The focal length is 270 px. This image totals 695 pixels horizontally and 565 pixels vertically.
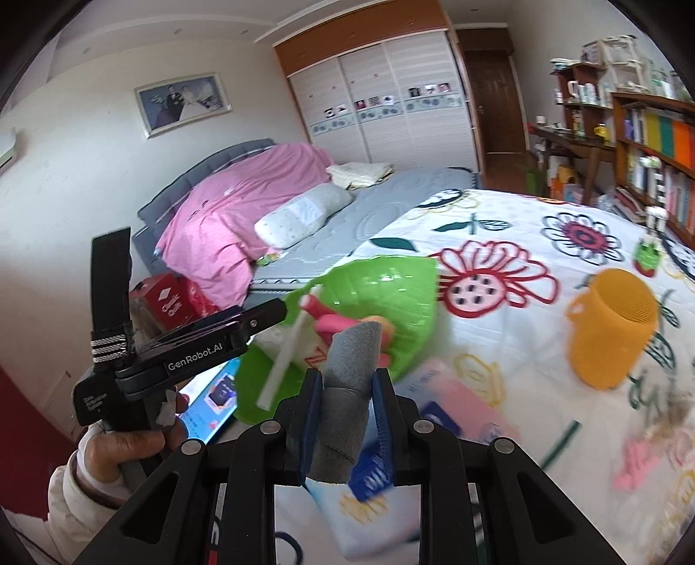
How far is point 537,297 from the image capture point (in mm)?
242

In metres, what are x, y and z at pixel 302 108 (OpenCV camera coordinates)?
(-0.677, -2.853, 3.055)

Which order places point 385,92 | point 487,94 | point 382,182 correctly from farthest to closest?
point 487,94
point 385,92
point 382,182

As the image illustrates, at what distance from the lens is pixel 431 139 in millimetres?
2792

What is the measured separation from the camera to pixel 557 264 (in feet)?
0.865

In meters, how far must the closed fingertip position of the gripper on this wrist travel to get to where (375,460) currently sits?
0.055

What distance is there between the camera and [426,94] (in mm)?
2406

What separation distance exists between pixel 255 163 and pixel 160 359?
2151 millimetres

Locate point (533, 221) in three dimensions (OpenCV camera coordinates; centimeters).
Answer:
(30.7, -14.2, 35.4)

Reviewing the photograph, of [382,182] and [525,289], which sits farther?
[382,182]

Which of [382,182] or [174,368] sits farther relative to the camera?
[382,182]

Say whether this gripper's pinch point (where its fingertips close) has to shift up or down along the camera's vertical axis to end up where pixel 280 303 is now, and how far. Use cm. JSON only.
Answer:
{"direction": "up", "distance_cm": 3.8}

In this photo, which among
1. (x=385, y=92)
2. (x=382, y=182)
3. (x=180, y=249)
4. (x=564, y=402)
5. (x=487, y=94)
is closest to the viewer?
(x=564, y=402)

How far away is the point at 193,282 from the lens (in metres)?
1.494

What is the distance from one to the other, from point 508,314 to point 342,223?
52.89 inches

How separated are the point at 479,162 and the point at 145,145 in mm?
3651

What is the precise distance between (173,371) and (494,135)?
18.020 ft

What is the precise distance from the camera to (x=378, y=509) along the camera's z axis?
0.114 metres

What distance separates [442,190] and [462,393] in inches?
67.72

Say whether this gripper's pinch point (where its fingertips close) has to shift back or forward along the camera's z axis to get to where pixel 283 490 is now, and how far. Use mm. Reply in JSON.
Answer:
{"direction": "forward", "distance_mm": 48}

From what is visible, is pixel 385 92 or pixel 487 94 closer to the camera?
pixel 385 92

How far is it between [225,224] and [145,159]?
53.23 inches

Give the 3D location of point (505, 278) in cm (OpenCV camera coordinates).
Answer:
(18.6, -3.2, 27.9)

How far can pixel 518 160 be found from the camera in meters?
3.170

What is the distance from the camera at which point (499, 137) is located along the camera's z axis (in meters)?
3.633

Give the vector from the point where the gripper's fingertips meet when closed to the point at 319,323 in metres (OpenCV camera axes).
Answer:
(-0.027, -0.022, 0.096)

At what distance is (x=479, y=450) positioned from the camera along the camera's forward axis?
2.64 inches
